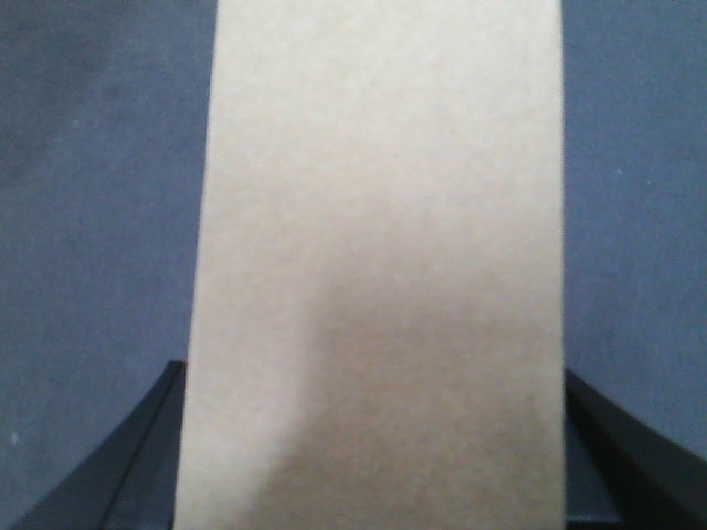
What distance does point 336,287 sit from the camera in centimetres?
7.8

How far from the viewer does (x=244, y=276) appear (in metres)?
0.079

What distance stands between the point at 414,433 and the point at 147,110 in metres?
0.347

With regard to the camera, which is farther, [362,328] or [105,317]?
[105,317]

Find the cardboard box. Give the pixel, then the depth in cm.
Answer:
(376, 221), 7.9 cm

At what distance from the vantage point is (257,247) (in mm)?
79

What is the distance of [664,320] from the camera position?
0.313 m

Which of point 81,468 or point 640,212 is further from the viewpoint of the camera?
point 640,212

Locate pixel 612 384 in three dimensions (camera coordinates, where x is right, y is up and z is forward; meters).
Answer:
(0.141, -0.075, 0.300)

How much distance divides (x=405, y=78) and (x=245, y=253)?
3.5 cm

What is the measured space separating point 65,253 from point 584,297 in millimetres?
307

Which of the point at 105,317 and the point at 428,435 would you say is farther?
the point at 105,317

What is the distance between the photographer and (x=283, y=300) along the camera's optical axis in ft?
0.257

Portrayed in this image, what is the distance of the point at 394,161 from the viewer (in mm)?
79

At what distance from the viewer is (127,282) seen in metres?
0.322

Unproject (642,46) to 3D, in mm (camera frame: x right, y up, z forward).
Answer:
(201, 139, 384)

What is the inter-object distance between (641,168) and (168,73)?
1.039ft

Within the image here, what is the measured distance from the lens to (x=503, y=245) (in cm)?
7.8
